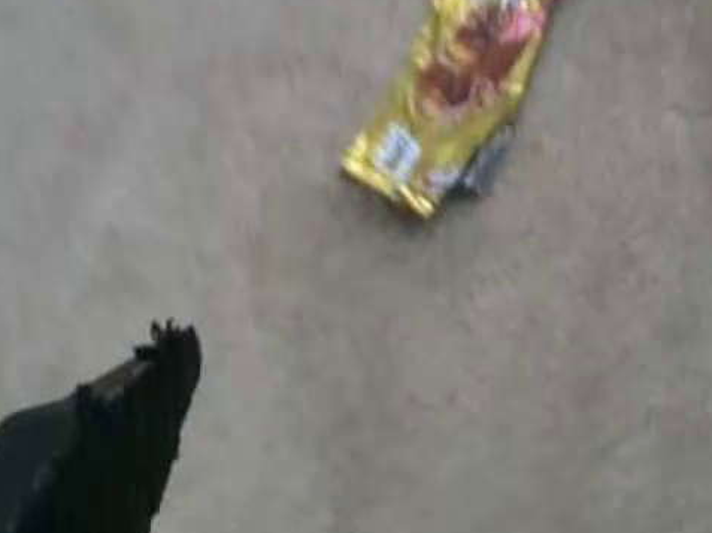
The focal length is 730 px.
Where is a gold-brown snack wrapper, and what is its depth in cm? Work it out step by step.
Pixel: (461, 60)
Edges: (418, 37), (526, 91)
Size in the image = √((526 - 418)² + (91 - 37)²) = 121 px
True size ≈ 7.3 cm
Distance = focal length × true size / size in the image = 730 × 7.3 / 121 = 44.0 cm
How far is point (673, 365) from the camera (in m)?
0.362
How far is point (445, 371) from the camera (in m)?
0.364
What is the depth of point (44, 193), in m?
0.421
